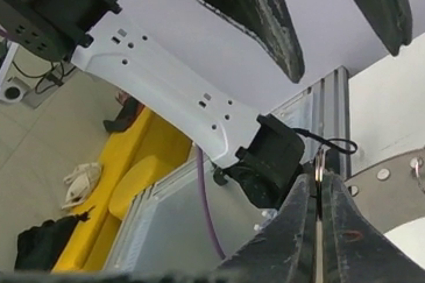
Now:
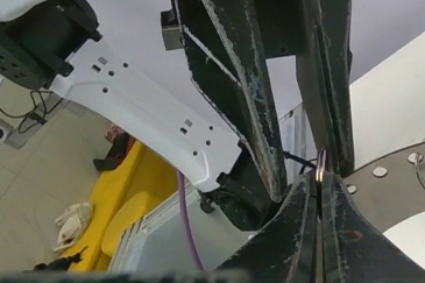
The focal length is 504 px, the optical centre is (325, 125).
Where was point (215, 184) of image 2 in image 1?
[234, 159]
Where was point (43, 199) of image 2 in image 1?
[53, 157]
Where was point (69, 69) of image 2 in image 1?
[89, 40]
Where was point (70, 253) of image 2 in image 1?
[78, 211]
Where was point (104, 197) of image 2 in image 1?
[112, 158]
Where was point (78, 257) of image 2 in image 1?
[86, 216]
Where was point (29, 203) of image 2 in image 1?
[39, 160]
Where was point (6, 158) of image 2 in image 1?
[19, 115]
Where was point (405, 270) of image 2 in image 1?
on the gripper
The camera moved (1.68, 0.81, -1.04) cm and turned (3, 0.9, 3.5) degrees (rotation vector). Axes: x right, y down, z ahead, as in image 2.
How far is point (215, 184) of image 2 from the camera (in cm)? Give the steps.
In image 1: (234, 159)
Lens distortion: small
Without the rotation = (234, 159) rotated by (-3, -0.9, -3.5) degrees = (228, 192)
Parallax in x = 228 − 215 = 13 px
Pixels from centre = 228 − 325 = -97 px
Depth = (focal length × move right − pixels from centre × move ahead) ÷ parallax = (504 × 1.68 − (-97) × (-1.04)) ÷ 13 = (846.72 − 100.88) ÷ 13 = 745.84 ÷ 13 = 57.4 cm
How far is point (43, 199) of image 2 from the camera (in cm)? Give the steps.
In image 1: (53, 157)
Lens distortion: small
Without the rotation = (53, 157) rotated by (-3, -0.9, -3.5) degrees = (44, 201)
Parallax in y = 201 − 199 = 2 px, too small to triangulate
Estimated depth ≈ 280.9 cm
